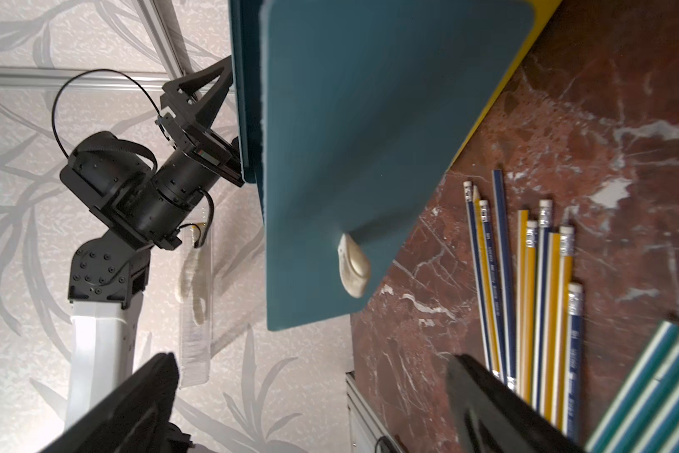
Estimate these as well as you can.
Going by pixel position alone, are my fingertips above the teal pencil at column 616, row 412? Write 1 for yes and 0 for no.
1.

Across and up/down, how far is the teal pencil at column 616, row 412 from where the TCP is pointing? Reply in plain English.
Needs 191 mm to the right and 99 mm down to point at the teal pencil at column 616, row 412.

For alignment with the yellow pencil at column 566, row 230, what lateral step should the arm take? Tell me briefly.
Should be 179 mm to the right.

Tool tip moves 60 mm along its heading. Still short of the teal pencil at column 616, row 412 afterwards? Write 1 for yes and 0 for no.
0

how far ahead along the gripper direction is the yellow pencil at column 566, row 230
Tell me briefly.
Roughly 108 mm ahead of the tips.

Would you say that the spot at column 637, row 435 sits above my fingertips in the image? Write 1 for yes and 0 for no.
0.

